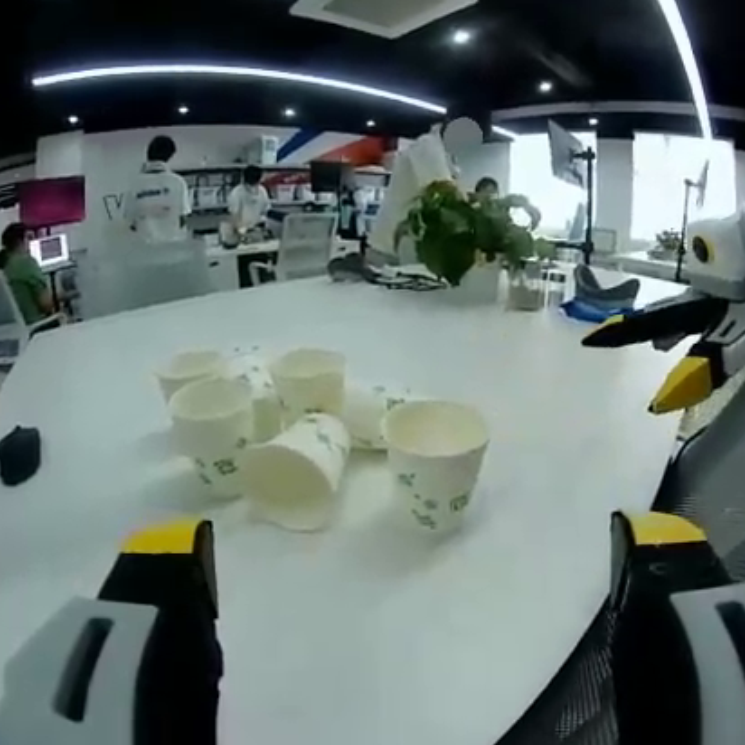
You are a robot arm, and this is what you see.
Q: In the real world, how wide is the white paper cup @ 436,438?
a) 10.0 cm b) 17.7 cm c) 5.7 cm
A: c
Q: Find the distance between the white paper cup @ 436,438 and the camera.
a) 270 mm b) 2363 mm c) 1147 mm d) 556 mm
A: a
